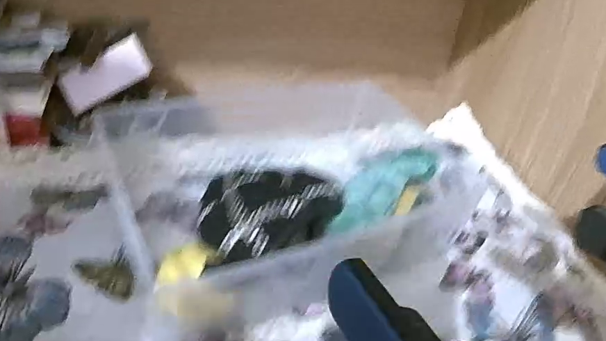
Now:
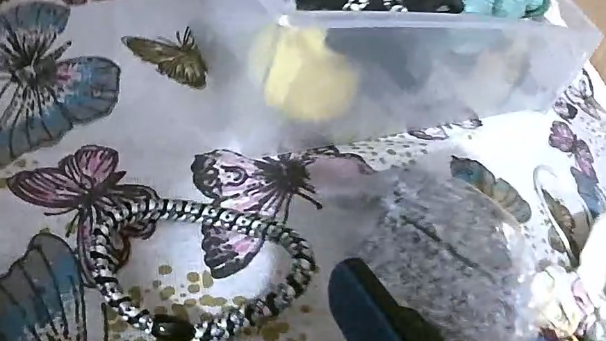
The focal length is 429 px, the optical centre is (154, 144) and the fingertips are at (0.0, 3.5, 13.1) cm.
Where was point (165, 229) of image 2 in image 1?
out of view
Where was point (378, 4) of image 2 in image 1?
[240, 248]
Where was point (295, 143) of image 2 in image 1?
[190, 338]
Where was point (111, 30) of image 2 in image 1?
[63, 255]
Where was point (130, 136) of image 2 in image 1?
[78, 338]
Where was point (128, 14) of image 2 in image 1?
[75, 240]
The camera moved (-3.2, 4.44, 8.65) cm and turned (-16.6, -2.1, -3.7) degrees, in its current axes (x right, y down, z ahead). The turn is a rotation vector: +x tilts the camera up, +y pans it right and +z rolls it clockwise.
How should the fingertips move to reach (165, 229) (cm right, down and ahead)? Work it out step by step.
Match in image 1: out of view, so can't triangulate
Depth by eye ≈ 14.2 cm
Right of the camera = (x - centre x) · depth / focal length = (165 - 154) · 14.2 / 429 = 0.4 cm
Down from the camera = (y - centre y) · depth / focal length = (229 - 144) · 14.2 / 429 = 2.8 cm
From the fingertips = (right, down, depth) - fingertips = (0.4, 2.8, 14.2) - (0.0, 3.5, 13.1) = (0.4, -0.7, 1.1) cm
Between the fingers? maybe
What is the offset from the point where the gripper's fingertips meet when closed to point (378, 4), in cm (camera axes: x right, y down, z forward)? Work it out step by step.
Match in image 1: (240, 248)
Lens distortion: too large to triangulate
Depth by eye ≈ 14.7 cm
Right of the camera ≈ 8.9 cm
Down from the camera ≈ -5.5 cm
From the fingertips = (right, down, depth) - fingertips = (8.9, -5.5, 14.7) - (0.0, 3.5, 13.1) = (8.9, -9.0, 1.6) cm
Between the fingers? no
